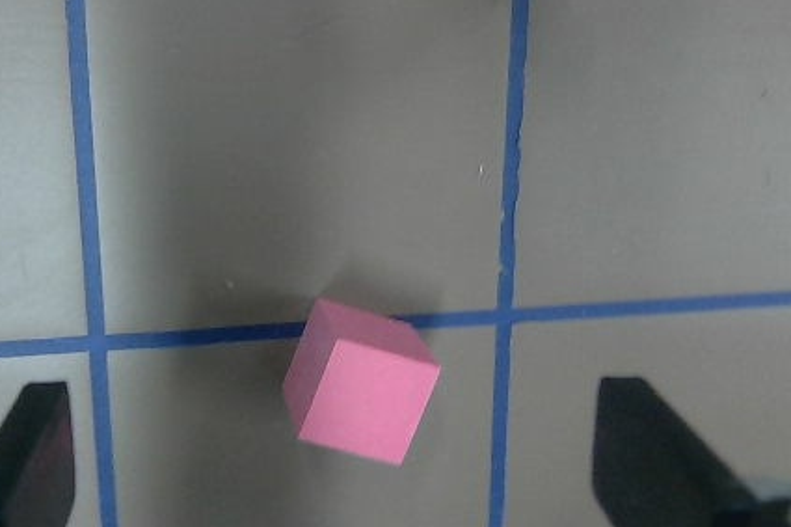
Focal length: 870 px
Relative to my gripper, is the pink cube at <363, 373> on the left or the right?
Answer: right
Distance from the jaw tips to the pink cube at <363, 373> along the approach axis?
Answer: 26.6 cm
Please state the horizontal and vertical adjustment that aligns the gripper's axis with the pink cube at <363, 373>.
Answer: right 3.0 cm; down 11.5 cm
